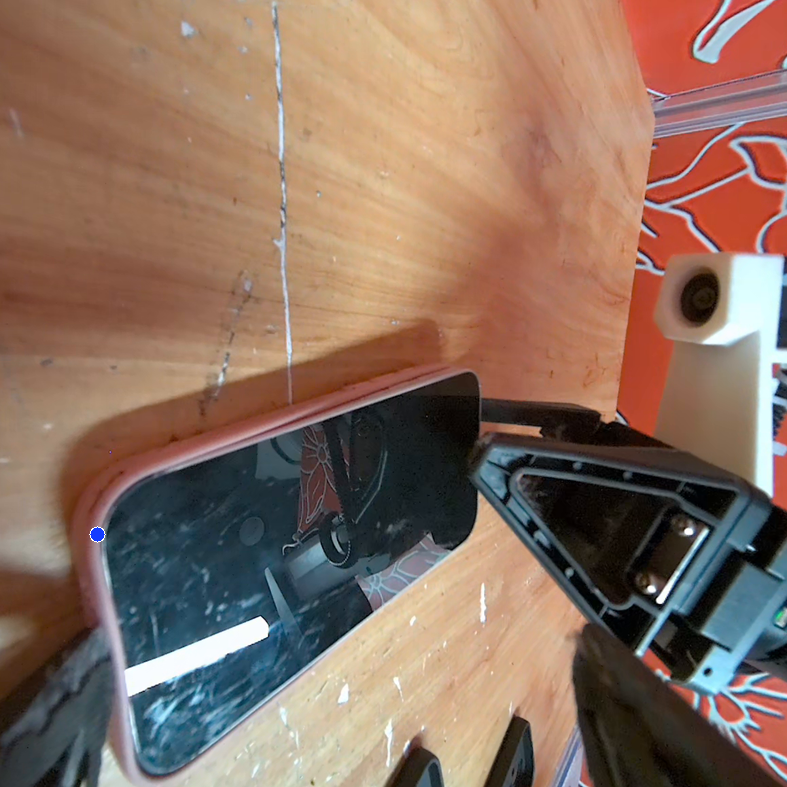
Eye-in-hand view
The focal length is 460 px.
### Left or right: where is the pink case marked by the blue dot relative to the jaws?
left

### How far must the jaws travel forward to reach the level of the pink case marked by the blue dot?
1.0 cm

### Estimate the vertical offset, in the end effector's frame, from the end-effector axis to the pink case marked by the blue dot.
up 2.2 cm

